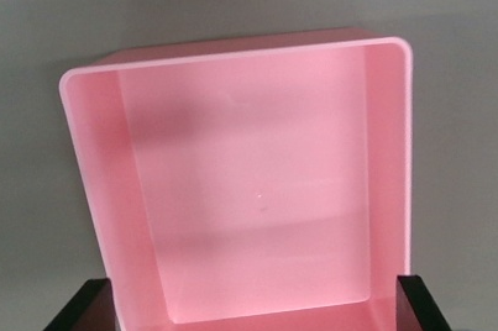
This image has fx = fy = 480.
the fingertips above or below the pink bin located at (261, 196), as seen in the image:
below
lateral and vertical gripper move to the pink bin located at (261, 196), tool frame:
1 cm to the left, then 6 cm down
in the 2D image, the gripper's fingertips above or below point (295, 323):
above
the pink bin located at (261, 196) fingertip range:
31 cm
